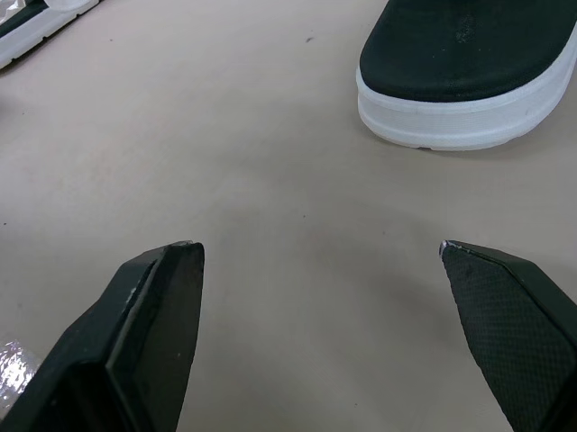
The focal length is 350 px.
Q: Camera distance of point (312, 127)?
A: 0.187m
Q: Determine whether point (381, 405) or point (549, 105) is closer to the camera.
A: Point (381, 405)
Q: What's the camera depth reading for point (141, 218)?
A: 0.185m
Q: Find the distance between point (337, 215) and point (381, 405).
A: 0.076m
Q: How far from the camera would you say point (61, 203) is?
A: 0.215m
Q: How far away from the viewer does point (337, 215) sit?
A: 0.150m
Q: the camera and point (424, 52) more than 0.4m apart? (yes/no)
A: No
